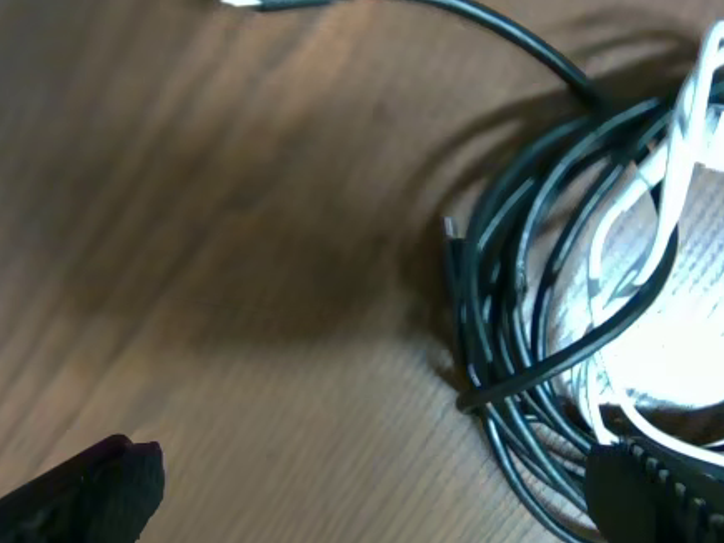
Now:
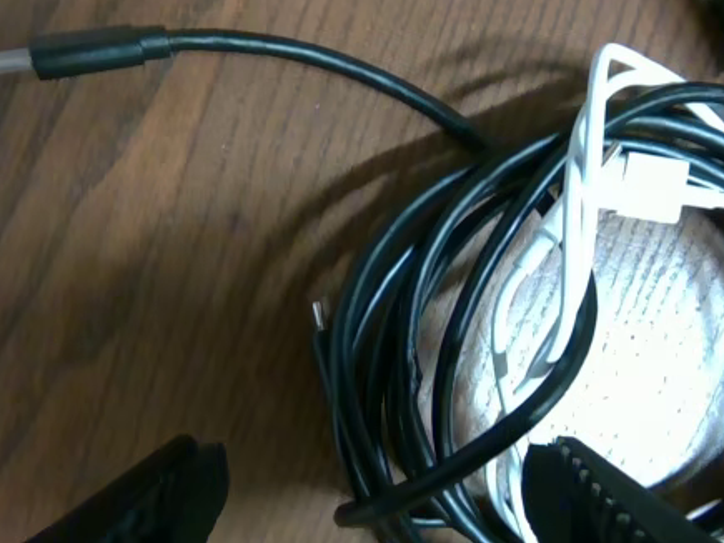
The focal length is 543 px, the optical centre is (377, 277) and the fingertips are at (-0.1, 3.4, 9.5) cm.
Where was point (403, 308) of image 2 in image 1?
[519, 228]
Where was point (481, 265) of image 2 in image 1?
[585, 202]
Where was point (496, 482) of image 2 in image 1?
[577, 379]
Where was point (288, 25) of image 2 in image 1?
out of view
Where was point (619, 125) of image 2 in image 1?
[723, 93]
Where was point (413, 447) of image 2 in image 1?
[514, 346]
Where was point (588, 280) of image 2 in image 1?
[676, 222]
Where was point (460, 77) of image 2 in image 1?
[586, 39]
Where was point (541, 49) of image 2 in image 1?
[660, 19]
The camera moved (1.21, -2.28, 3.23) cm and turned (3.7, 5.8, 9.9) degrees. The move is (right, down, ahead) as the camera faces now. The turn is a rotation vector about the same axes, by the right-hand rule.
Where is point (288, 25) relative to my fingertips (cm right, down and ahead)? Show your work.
Same point in image 1: out of view, so can't triangulate
Depth ≈ 13.2 cm
Right of the camera = (x − centre x) × depth ÷ focal length = (288 − 377) × 13.2 ÷ 543 = -2.2 cm
Down from the camera = (y − centre y) × depth ÷ focal length = (25 − 277) × 13.2 ÷ 543 = -6.1 cm
Offset = (right, down, depth) − fingertips = (-2.2, -6.1, 13.2) − (-0.1, 3.4, 9.5) = (-2.1, -9.5, 3.7) cm
Between the fingers? no
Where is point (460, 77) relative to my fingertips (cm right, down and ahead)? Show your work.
Same point in image 1: (586, 39)
Lens distortion: small
With the camera's turn undone = (586, 39) rotated by (-3.7, -5.8, -9.9) degrees = (483, 60)
Disparity in x = 483 − 460 = 23 px
Pixels from centre = 483 − 377 = 106 px
Depth = (focal length × move right − pixels from centre × move ahead) ÷ disparity = (543 × 1.21 − 106 × 3.23) ÷ 23 = (657.03 − 342.38) ÷ 23 = 314.65 ÷ 23 = 13.7 cm
Right of the camera = (x − centre x) × depth ÷ focal length = (460 − 377) × 13.7 ÷ 543 = 2.1 cm
Down from the camera = (y − centre y) × depth ÷ focal length = (77 − 277) × 13.7 ÷ 543 = -5.0 cm
Offset = (right, down, depth) − fingertips = (2.1, -5.0, 13.7) − (-0.1, 3.4, 9.5) = (2.2, -8.4, 4.2) cm
Between the fingers? no
